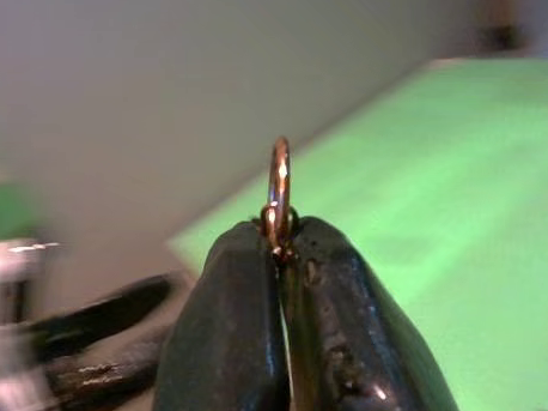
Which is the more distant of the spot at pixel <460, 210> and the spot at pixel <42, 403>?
The spot at pixel <460, 210>.

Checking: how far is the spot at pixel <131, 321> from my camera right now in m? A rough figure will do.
Around 0.31 m.

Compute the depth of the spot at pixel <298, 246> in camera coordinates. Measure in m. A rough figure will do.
Around 0.08 m.

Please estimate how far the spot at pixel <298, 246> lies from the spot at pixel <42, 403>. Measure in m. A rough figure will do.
Around 0.22 m.

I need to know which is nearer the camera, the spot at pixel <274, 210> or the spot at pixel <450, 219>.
The spot at pixel <274, 210>.

